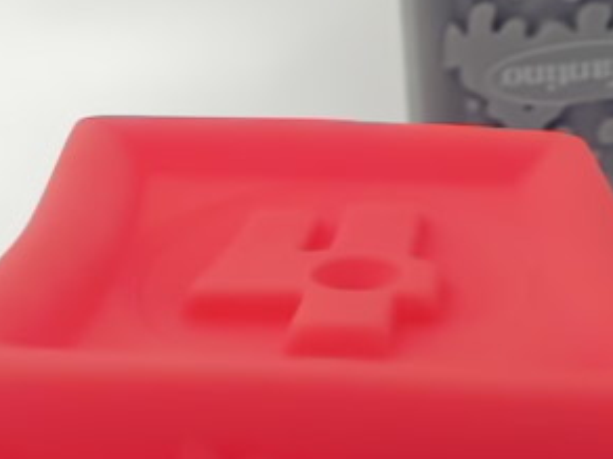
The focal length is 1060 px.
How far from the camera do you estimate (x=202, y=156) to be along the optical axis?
102mm

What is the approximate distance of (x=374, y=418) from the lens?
69 millimetres

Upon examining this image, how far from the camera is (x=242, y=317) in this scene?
7.9 centimetres

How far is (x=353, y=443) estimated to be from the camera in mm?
70

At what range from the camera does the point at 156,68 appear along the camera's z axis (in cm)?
22.9

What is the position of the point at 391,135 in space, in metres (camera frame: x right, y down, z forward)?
(0.008, -0.009, 0.103)

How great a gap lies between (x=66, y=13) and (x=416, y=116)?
3.45 inches

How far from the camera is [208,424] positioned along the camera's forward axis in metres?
0.07

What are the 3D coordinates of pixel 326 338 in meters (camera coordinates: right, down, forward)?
(0.001, 0.007, 0.073)

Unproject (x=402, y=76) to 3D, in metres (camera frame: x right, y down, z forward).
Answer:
(0.021, -0.033, 0.227)

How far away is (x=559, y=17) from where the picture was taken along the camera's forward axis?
172 mm

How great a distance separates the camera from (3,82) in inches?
9.13

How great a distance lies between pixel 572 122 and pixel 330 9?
67 mm

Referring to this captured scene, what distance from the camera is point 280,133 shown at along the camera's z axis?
0.337 feet
